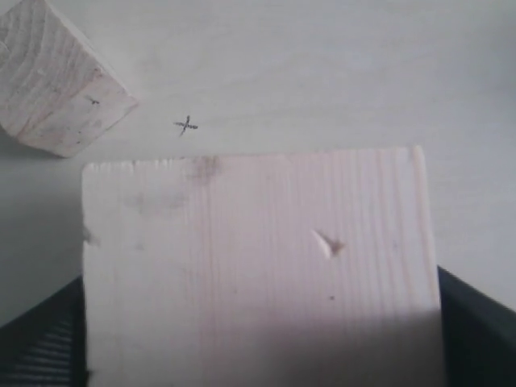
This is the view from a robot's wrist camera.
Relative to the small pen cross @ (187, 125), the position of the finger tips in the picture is lower.
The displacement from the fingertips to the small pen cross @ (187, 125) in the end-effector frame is 1 inch left, 1 inch up and 3 inches forward.
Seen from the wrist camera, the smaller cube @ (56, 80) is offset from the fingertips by 3 inches left.
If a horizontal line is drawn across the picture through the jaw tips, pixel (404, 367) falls below it.
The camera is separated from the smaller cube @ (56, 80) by 5 inches.
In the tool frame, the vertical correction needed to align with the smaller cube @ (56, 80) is 2 inches up.
